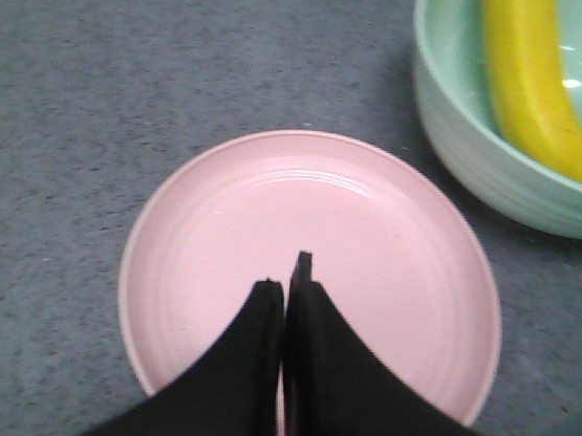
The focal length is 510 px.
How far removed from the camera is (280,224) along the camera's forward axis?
0.313 m

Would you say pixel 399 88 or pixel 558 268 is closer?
pixel 558 268

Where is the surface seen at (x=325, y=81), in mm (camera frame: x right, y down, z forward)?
(26, -102, 378)

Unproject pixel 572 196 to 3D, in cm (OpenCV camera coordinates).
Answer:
(12.7, -1.0, 23.4)

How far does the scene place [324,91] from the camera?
37.4 centimetres

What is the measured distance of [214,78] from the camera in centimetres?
37.2

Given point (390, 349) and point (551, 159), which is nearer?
point (390, 349)

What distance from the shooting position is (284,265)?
0.301 meters

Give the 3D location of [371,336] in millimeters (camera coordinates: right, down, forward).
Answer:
(44, 65, 284)

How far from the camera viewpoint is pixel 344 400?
0.071 m

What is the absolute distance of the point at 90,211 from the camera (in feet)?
1.027

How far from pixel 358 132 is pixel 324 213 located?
7.4 cm

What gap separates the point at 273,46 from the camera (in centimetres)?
39.1

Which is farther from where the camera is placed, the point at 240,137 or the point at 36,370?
the point at 240,137

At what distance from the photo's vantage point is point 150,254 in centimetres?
28.5

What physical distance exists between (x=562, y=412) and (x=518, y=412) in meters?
0.024

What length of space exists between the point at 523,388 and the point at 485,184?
11.0 centimetres

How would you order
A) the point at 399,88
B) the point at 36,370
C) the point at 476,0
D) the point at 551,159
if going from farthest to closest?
the point at 399,88
the point at 476,0
the point at 551,159
the point at 36,370

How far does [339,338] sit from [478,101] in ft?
1.020

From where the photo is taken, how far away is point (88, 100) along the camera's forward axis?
0.355 metres

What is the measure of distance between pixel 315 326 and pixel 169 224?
0.215 meters

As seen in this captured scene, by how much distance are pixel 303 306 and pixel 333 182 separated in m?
0.225

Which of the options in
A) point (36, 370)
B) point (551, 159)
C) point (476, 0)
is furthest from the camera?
point (476, 0)
